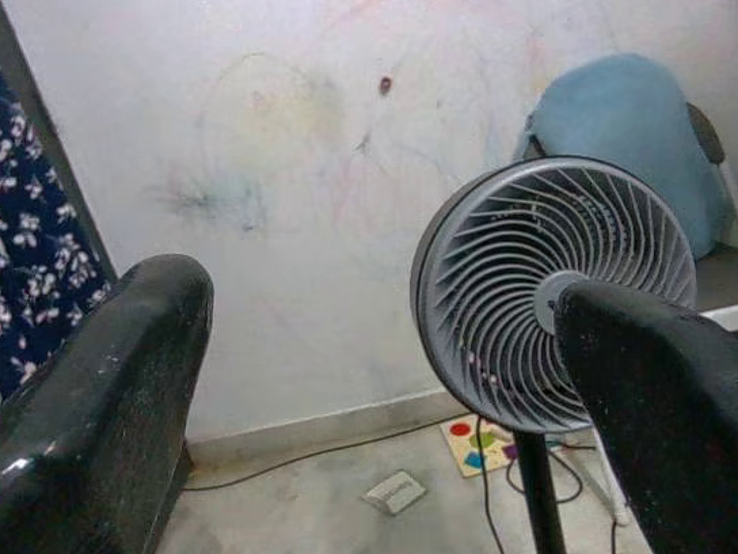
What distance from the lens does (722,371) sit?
0.067m

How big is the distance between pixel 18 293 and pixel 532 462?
2.765 feet

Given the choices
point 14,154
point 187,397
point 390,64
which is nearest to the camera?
point 187,397

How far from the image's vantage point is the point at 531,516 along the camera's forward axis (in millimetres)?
733

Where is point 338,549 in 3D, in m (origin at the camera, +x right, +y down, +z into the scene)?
(-0.061, 0.541, 1.114)

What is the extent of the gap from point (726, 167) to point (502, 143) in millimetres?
443

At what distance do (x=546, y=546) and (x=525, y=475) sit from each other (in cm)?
11.4

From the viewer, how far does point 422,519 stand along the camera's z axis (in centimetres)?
114.0

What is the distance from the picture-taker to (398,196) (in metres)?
1.251

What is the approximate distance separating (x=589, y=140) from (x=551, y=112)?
0.099 meters

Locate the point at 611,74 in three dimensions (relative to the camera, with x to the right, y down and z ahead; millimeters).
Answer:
(490, -411, 1120)

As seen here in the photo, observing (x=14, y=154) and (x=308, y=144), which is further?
(x=308, y=144)

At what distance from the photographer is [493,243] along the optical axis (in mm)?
509

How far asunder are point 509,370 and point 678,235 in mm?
200

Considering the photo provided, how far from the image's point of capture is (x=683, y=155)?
1.094 m

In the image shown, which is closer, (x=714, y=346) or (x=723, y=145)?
(x=714, y=346)

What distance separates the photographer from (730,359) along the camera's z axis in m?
0.069

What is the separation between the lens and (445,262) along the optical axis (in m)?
0.508

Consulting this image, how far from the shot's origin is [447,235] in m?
0.500

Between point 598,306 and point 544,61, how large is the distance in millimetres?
1222

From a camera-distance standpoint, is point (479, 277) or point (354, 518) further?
point (354, 518)

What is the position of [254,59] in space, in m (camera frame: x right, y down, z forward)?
(-0.244, -0.463, 1.159)

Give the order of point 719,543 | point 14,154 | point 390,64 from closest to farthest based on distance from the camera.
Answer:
point 719,543 → point 14,154 → point 390,64
